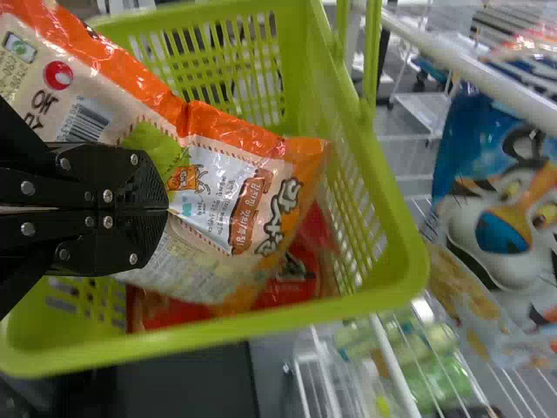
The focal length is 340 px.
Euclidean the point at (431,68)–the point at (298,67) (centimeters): 261.1
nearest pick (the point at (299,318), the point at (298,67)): point at (299,318)
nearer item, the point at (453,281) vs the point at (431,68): point at (453,281)
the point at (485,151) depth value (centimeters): 34.8
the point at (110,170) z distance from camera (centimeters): 12.9
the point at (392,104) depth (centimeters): 237.7
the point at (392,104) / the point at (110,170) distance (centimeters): 249.7
